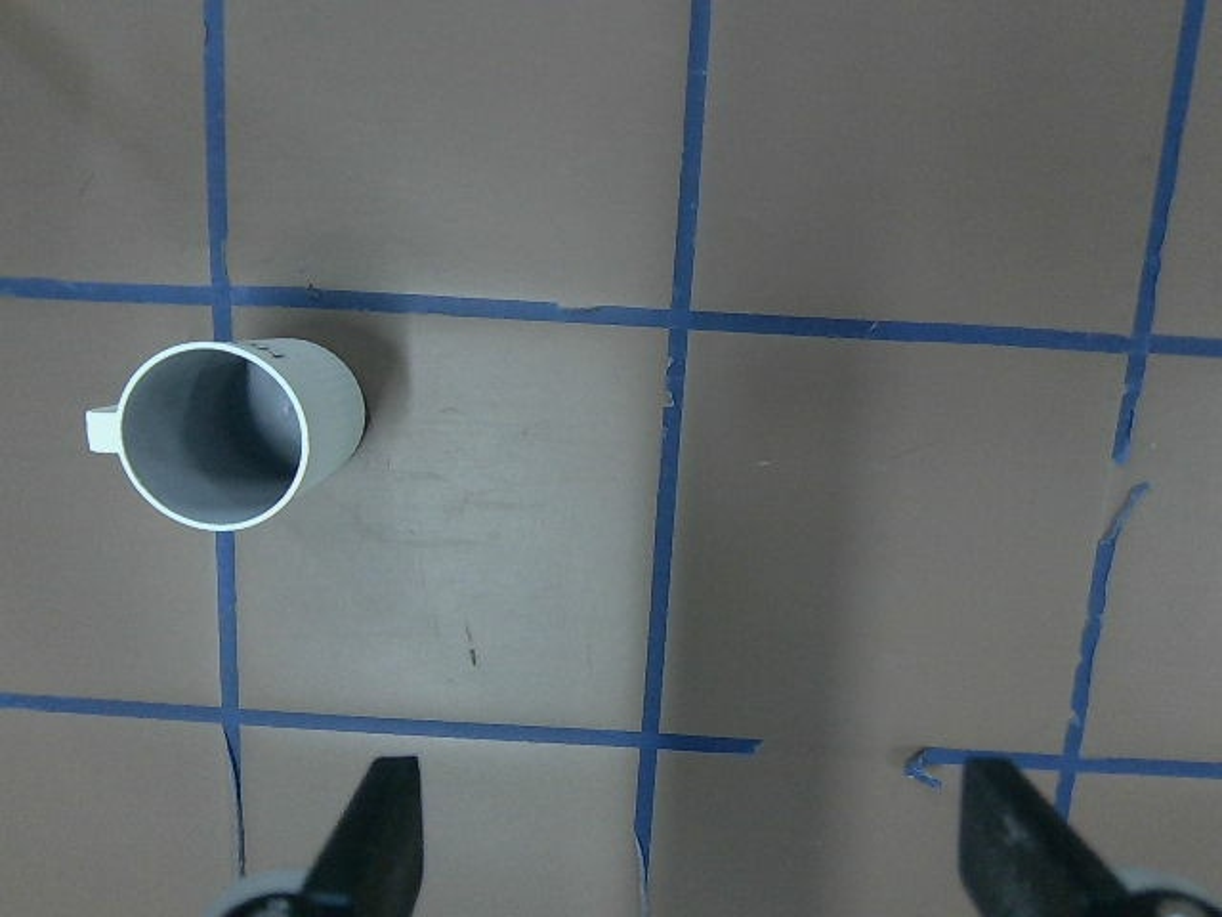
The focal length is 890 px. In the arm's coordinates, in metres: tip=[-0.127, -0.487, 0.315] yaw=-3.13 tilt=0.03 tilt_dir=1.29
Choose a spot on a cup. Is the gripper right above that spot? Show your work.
Cup: at (218, 428)
Where the gripper would land: (647, 486)
Gap right in the image: about -0.223 m
Gap up in the image: about 0.038 m
Image right, in the arm's axes = (cos(yaw), sin(yaw)) = (cos(-3.13), sin(-3.13)) = (-1.000, -0.012)
Image up, in the arm's axes = (-sin(yaw), cos(yaw)) = (0.012, -1.000)
Move = gap right * image right + gap up * image up = -0.223 * (-1.000, -0.012) + 0.038 * (0.012, -1.000) = (0.223, -0.035) m
Target = tip + move = (-0.127, -0.487) + (0.223, -0.035) = (0.096, -0.522) m
Length of the move = sqrt(0.223^2 + (-0.035)^2) = 0.226 m
Lined up (within 0.02 m)? 0.226 >= 0.02, so no
